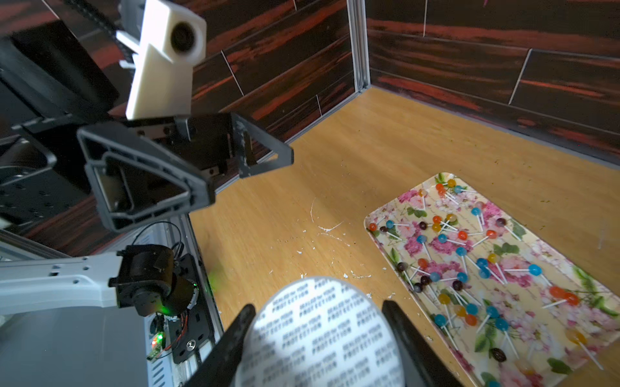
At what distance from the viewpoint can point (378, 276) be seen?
1.233ft

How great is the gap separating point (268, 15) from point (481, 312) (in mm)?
722

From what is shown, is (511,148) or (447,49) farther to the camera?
(447,49)

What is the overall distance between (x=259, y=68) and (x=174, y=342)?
617 mm

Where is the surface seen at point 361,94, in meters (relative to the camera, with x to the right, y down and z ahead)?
(0.164, -0.314, 0.746)

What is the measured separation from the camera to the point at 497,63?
1.509ft

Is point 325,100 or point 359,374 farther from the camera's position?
point 325,100

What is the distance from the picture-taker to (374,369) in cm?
6.6

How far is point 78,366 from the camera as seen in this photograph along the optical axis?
408mm

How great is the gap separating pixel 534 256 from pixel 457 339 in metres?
0.175

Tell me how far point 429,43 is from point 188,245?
766 millimetres

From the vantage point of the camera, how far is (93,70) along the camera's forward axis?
0.595ft

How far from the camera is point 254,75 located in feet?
1.981

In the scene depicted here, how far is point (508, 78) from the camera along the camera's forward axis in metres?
0.458

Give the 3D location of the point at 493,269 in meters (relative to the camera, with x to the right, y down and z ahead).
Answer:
(0.277, 0.112, 0.335)

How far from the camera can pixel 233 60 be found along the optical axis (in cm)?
55.6

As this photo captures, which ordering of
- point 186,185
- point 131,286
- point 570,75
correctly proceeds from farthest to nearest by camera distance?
1. point 570,75
2. point 131,286
3. point 186,185

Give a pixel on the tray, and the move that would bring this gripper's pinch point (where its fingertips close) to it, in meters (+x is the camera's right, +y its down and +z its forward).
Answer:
[368,222], offset (0.109, 0.007, 0.339)
